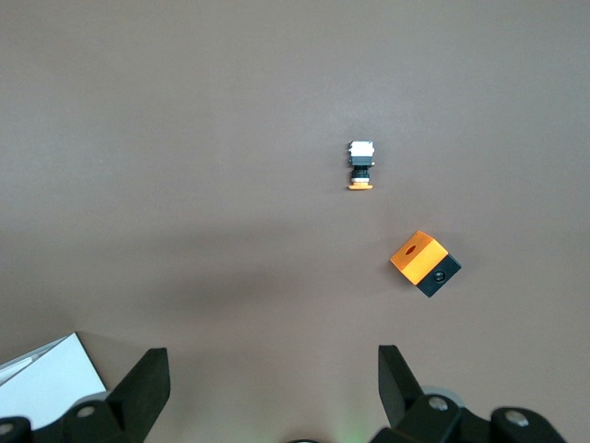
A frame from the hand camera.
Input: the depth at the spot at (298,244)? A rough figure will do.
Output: Looking through the camera, the spot at (298,244) is about 62 cm away.
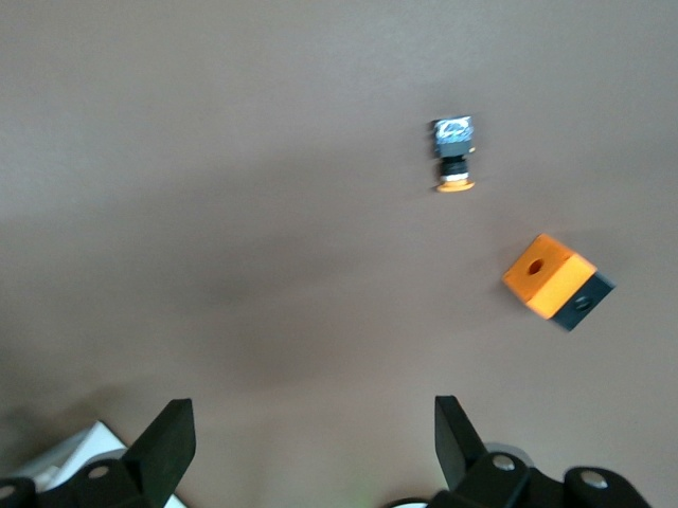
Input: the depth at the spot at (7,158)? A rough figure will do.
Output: Looking through the camera, the spot at (7,158) is about 46 cm away.
